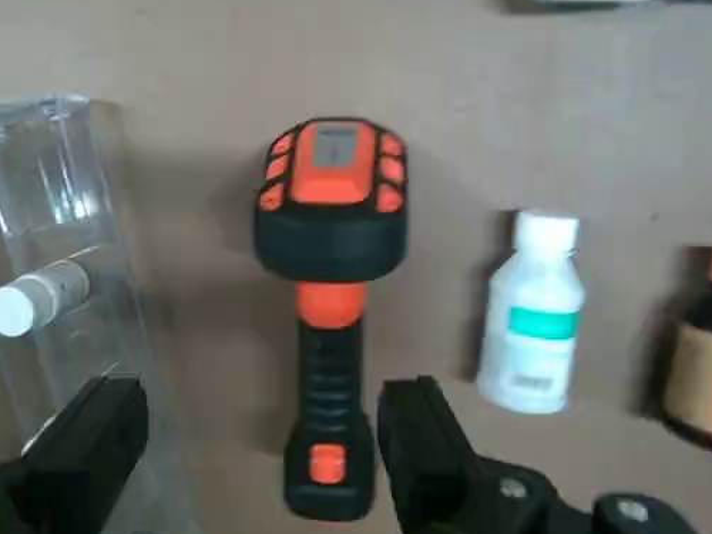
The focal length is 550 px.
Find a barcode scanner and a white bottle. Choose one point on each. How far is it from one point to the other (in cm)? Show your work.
Barcode scanner: pixel (331, 299), depth: about 24.0 cm
White bottle: pixel (533, 316), depth: about 26.9 cm
Gap in the image plane: about 10.2 cm
Depth gap = 26.9 - 24.0 = 2.9 cm
Straight-line distance = sqrt(gap in the image plane^2 + depth gap^2) = sqrt(10.2^2 + 2.9^2) = 10.6 cm
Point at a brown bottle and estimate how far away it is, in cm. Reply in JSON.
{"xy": [711, 356], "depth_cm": 26.8}
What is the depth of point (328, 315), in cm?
24.2
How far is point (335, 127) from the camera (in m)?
0.28
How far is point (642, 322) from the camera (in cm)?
30.4
